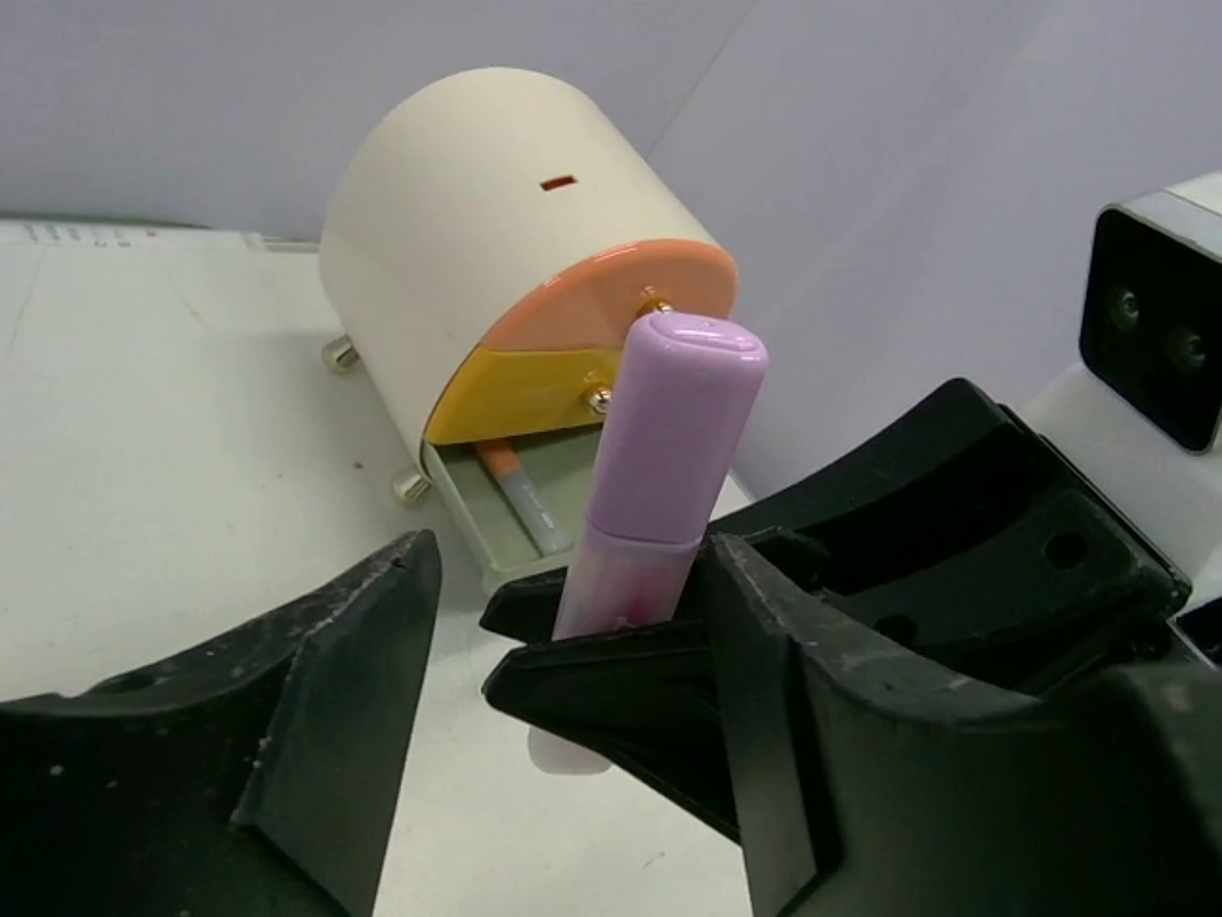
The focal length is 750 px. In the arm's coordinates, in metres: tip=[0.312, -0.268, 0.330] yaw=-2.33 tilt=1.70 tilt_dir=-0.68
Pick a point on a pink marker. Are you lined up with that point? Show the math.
Pink marker: at (694, 367)
Where the gripper would land if it went straight down: (569, 550)
Offset right in the image: about -0.007 m, ignoring height (the point only appears right of the landing spot because of the viewpoint)
Offset up in the image: about -0.004 m
Image right, in the arm's axes = (cos(yaw), sin(yaw)) = (cos(-2.33), sin(-2.33)) = (-0.688, -0.725)
Image up, in the arm's axes = (-sin(yaw), cos(yaw)) = (0.725, -0.688)
Move = offset right * image right + offset up * image up = -0.007 * (-0.688, -0.725) + (-0.004) * (0.725, -0.688) = (0.002, 0.008) m
New position = tip + move = (0.312, -0.268) + (0.002, 0.008) = (0.314, -0.260) m
Distance to move = sqrt(0.002^2 + 0.008^2) = 0.008 m
Lined up (within 0.02 m)? 0.008 < 0.02, so yes
